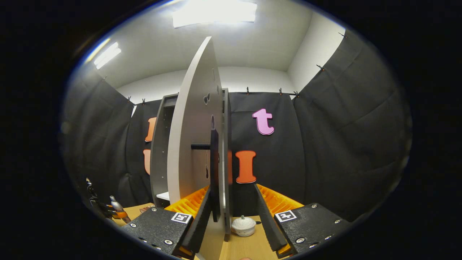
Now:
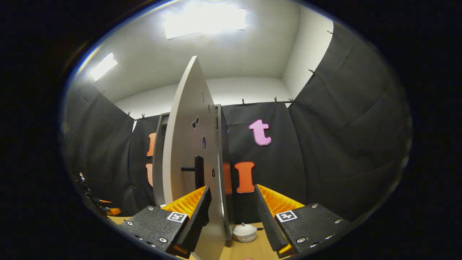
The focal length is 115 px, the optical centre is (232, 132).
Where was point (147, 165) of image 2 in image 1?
[145, 151]
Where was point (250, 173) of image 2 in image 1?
[251, 163]
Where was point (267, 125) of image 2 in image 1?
[270, 115]
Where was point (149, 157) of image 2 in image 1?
[147, 143]
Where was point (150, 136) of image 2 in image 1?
[149, 121]
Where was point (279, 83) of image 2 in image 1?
[284, 76]
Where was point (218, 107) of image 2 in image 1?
[225, 90]
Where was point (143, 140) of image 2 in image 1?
[142, 125]
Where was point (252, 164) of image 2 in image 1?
[253, 153]
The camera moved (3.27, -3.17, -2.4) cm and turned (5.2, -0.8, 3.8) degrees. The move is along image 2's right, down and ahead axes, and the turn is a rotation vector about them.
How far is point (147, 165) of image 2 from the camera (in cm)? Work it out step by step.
Same point in image 1: (145, 151)
Lens distortion: too large to triangulate
Depth ≈ 82.2 cm
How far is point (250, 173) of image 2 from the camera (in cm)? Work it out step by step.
Same point in image 1: (251, 163)
Lens distortion: too large to triangulate
Depth ≈ 81.4 cm
